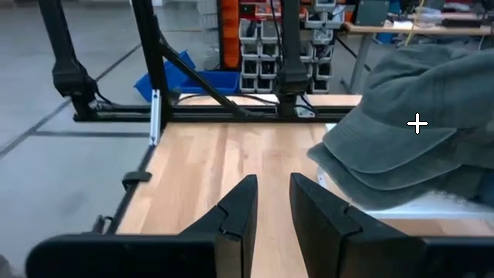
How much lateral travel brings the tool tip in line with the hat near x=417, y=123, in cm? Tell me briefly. Around 19.8 cm to the right.
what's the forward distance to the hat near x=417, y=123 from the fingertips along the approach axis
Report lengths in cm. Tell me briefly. 19.7 cm along the approach axis.
